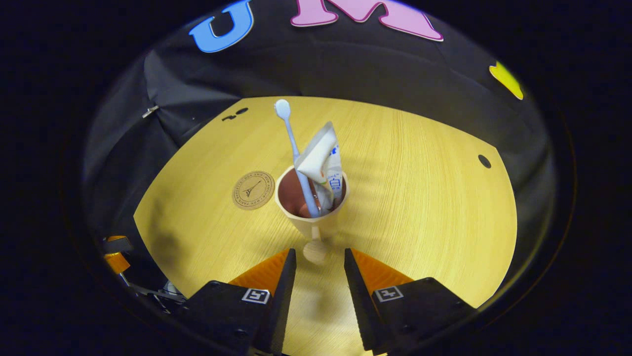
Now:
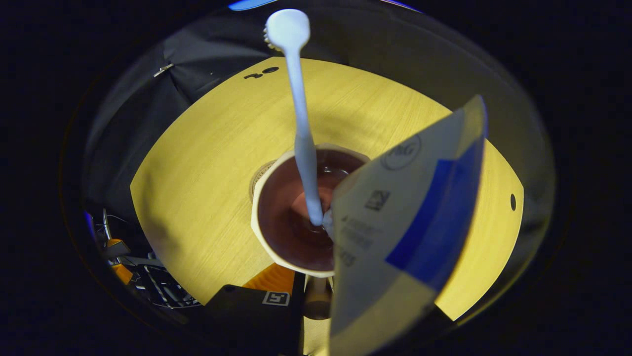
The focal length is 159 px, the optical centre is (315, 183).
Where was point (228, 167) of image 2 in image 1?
[216, 184]
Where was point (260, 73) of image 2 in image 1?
[234, 114]
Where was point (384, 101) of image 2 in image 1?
[328, 117]
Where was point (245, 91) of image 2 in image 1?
[224, 130]
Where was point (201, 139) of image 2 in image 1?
[194, 169]
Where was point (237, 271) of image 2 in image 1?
[225, 259]
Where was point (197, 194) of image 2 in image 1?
[194, 207]
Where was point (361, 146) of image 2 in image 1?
hidden
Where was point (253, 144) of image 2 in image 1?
[233, 166]
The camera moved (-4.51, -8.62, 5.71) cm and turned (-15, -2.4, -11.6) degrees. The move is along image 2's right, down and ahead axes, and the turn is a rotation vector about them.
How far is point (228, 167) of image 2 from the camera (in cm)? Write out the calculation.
Match in image 1: (216, 184)
Lens distortion: too large to triangulate
Depth by eye: about 23.1 cm
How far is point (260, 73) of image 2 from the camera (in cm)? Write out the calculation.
Match in image 1: (234, 114)
Lens distortion: too large to triangulate
Depth by eye: about 35.8 cm
